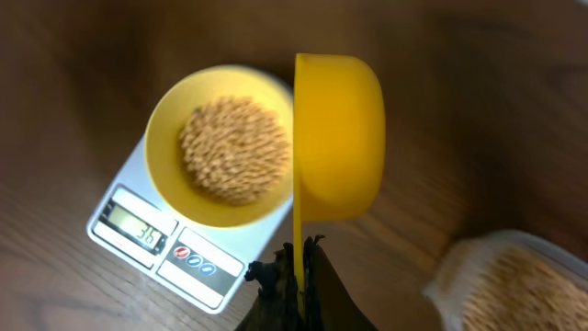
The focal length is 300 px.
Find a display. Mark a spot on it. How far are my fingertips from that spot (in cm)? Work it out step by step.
Where the fingertips would meet: at (290, 273), depth ≈ 9.5 cm
Display: at (121, 217), depth ≈ 27.8 cm
Forward = object depth − fingertip depth = 27.8 − 9.5 = 18.3 cm
Right of the fingertips ≈ -15.9 cm
Down from the fingertips ≈ 1.5 cm
Total distance = √(forward² + right² + down²) = √(18.3² + (-15.9)² + 1.5²) = 24.3 cm
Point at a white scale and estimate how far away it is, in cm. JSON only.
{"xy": [195, 256], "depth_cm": 27.9}
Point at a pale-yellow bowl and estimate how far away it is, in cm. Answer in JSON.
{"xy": [221, 81], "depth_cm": 23.4}
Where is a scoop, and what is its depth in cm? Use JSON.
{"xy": [340, 118], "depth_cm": 9.6}
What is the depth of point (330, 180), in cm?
9.6
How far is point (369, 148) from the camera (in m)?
0.10
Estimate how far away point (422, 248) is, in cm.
31.1
